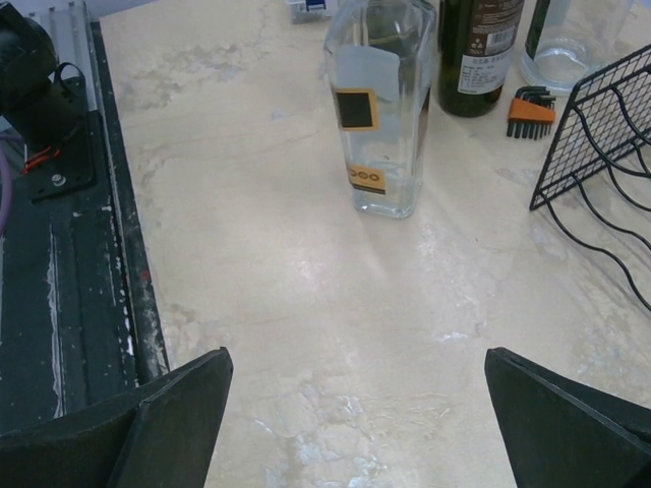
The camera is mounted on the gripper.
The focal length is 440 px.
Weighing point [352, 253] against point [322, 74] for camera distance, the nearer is point [352, 253].
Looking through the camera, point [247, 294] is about 419 mm away.
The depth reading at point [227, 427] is 357 mm.
